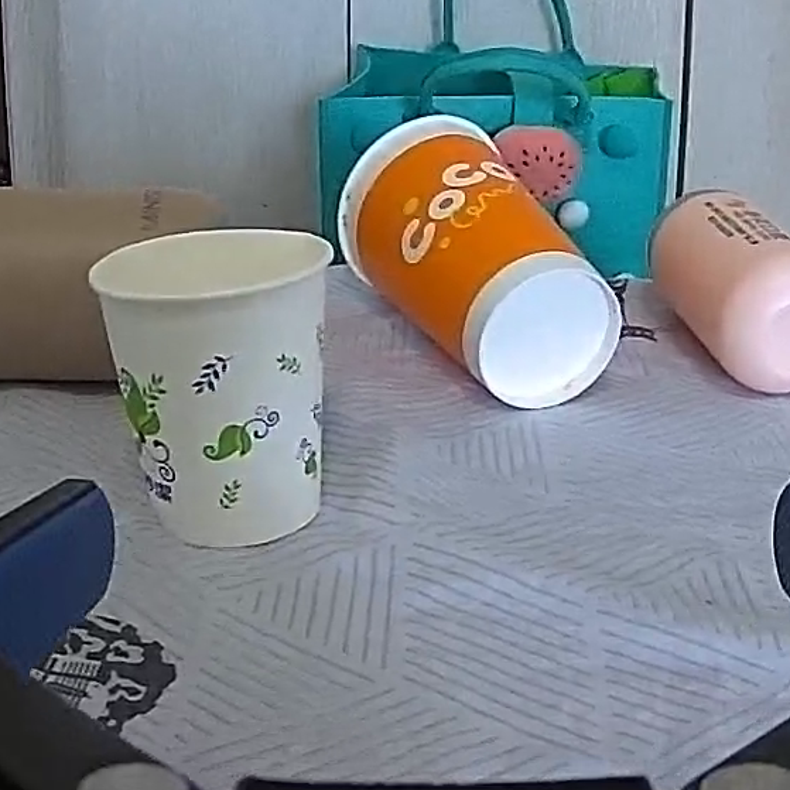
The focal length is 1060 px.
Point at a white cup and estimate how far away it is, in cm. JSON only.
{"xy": [218, 314], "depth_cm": 26.9}
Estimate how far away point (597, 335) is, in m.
0.394
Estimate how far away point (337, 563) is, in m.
0.289
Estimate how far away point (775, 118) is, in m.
1.114
